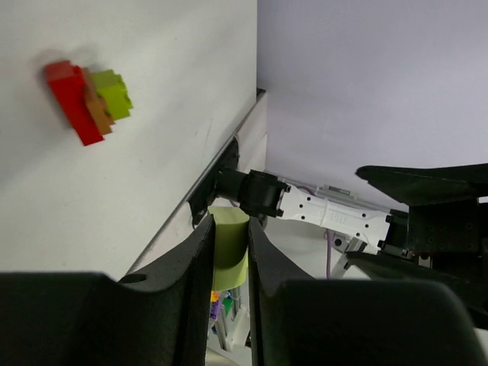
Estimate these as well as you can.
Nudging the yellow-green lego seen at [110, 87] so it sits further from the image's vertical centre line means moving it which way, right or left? left
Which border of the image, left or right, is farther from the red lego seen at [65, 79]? right
